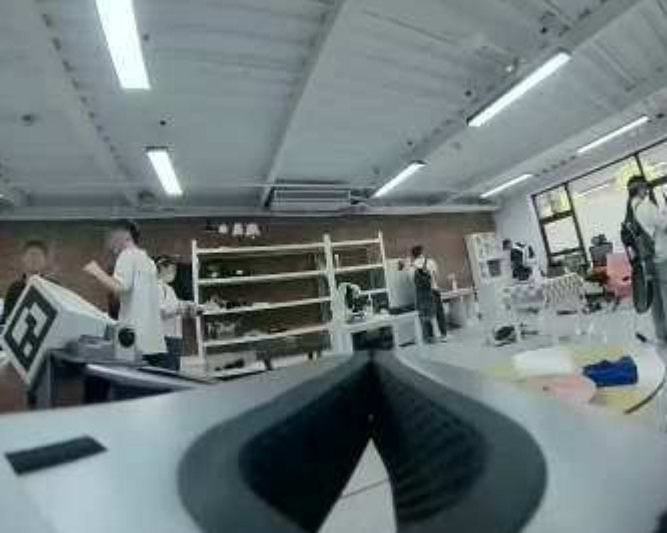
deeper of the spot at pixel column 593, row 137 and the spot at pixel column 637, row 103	The spot at pixel column 593, row 137.
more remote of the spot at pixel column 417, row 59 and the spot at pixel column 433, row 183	The spot at pixel column 433, row 183.
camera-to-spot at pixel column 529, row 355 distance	1.02 metres.
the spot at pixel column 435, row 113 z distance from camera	3.13 metres.
